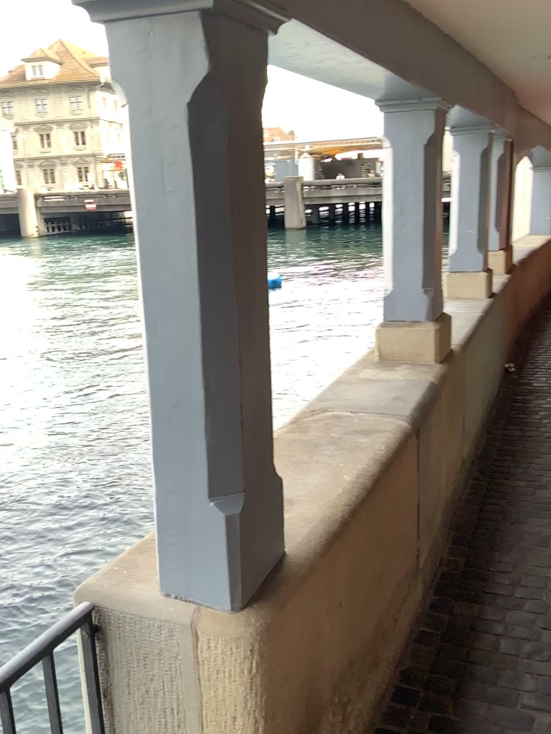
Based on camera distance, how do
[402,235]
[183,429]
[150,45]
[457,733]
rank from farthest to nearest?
[402,235]
[457,733]
[183,429]
[150,45]

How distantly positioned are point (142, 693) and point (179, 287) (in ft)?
2.85

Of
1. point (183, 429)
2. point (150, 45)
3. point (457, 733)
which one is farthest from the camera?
point (457, 733)

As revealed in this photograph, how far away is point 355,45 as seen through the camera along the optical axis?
203 cm

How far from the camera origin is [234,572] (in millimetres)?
1535

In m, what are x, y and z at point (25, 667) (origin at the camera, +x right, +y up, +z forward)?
(-0.48, -0.58, 1.50)

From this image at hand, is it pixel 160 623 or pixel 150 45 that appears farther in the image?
pixel 160 623

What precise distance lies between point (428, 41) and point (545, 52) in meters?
1.29

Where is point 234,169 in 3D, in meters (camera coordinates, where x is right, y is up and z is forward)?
(-0.07, 0.36, 1.40)

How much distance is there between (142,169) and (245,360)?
40 centimetres

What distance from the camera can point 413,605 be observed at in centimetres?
288

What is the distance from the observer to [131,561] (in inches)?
67.5

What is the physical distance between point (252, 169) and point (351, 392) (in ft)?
5.55

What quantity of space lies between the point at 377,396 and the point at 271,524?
135 centimetres

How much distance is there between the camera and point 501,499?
3.77m

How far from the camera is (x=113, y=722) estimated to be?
5.52 feet

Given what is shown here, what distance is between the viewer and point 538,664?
2524 mm

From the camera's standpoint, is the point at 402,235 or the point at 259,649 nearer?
the point at 259,649

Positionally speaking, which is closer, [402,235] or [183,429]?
[183,429]

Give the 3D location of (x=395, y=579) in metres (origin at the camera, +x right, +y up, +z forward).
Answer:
(0.41, -0.72, 2.67)

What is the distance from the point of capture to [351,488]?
2145 millimetres

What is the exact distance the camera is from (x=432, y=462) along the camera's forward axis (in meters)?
3.32

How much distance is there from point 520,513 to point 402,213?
1.46 metres
